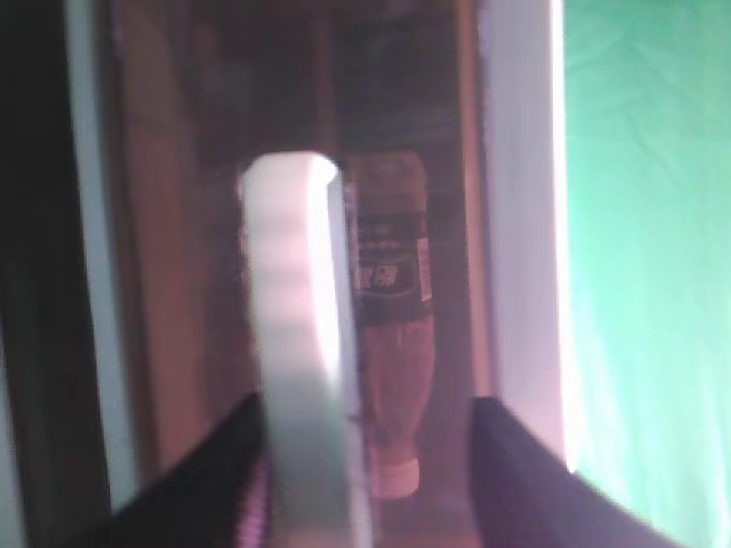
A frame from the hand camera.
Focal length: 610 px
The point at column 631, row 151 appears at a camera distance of 334 millimeters.
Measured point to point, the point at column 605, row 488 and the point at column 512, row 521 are 306 millimeters apart.
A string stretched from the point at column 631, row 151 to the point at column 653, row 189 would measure 24 millimeters.
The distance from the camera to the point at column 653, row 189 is 333 millimeters.
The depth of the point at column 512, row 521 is 90 millimeters.
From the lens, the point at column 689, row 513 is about 351 millimeters away.
